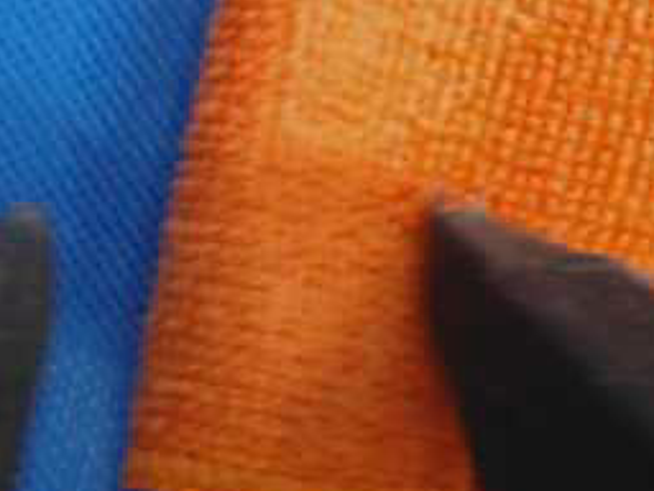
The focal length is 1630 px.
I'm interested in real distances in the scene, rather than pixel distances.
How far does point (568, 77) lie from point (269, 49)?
31 mm

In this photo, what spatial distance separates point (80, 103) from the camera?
0.164m

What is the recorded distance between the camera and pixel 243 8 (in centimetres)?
16.1

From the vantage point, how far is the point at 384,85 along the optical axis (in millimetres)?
175

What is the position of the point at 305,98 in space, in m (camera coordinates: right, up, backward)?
(-0.002, 0.016, -0.173)

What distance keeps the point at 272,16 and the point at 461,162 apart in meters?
0.029

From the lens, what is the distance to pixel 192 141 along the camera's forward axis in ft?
0.532

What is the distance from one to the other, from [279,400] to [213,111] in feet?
0.103

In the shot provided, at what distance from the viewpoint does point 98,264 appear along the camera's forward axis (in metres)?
0.165

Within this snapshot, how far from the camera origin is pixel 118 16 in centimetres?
16.4

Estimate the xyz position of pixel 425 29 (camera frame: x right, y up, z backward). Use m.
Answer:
(0.010, 0.023, -0.172)

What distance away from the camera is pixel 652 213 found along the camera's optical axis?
0.550 ft

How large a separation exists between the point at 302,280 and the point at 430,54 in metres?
0.028

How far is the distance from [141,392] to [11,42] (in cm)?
4.0

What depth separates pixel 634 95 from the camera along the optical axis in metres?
0.168

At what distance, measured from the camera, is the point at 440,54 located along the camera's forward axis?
0.174 m

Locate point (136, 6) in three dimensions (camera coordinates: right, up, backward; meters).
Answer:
(-0.019, 0.024, -0.164)
